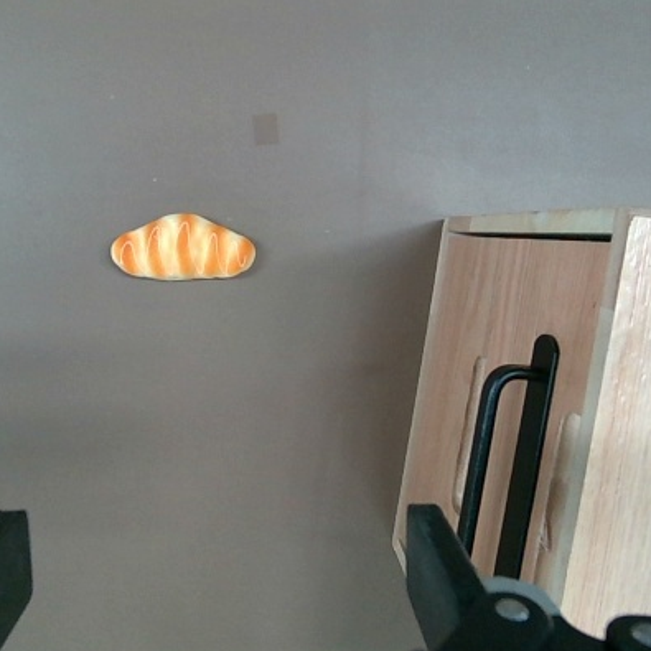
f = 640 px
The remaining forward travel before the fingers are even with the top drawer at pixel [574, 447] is 0.160 meters.
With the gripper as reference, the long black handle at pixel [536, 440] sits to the right.
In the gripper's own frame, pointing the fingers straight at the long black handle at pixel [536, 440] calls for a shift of 0.172 meters to the right and 0.072 meters down.
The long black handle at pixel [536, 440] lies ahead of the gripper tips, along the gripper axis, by 0.195 meters.
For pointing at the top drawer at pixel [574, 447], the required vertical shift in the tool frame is down.
